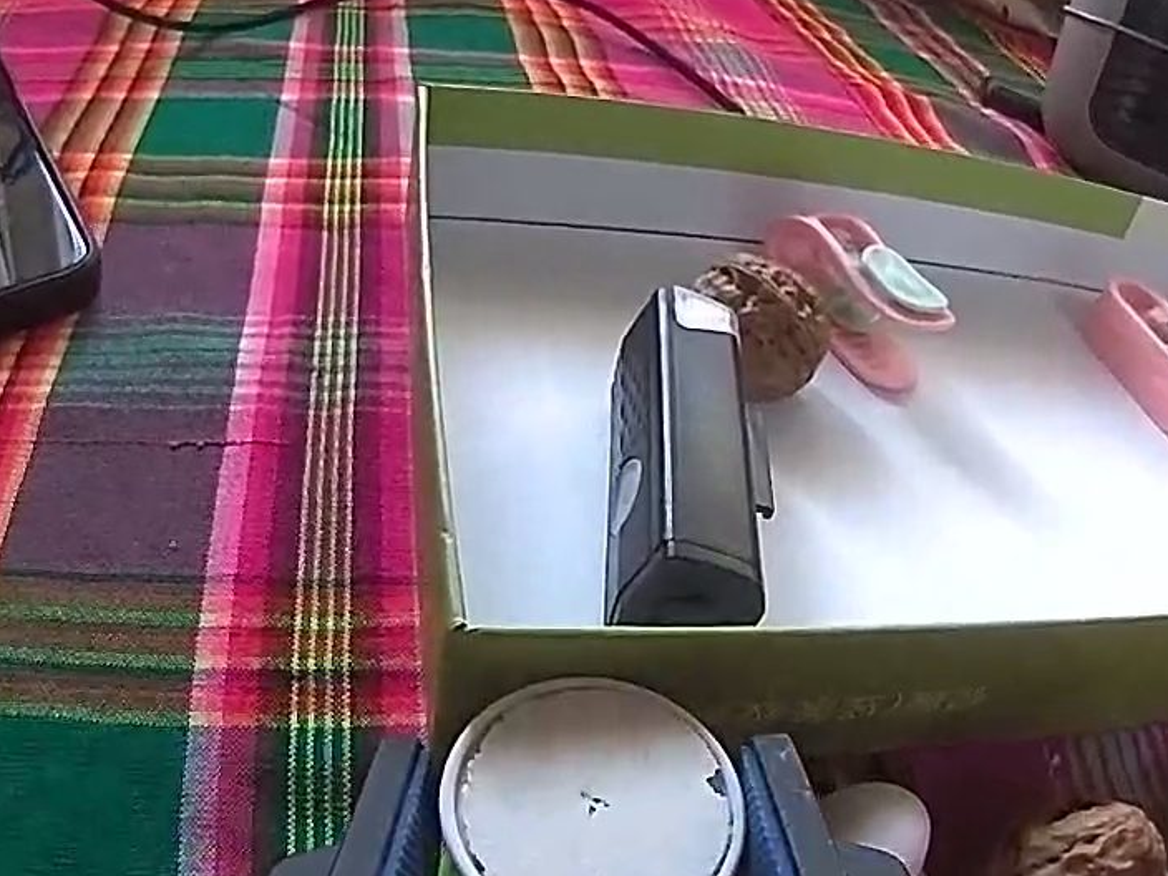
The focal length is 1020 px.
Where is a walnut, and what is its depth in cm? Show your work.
Position in the image: (773, 327)
Opposite edges: (741, 256), (803, 388)
Apparent size = √((803 - 741)² + (388 - 256)²) = 146 px
True size ≈ 2.9 cm
Distance from the camera = focal length · true size / apparent size = 1020 · 2.9 / 146 = 20.3 cm
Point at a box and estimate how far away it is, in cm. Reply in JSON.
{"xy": [914, 692], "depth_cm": 13.7}
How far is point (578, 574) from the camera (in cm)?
16.8
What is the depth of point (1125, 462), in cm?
22.1
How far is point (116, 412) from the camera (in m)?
0.175
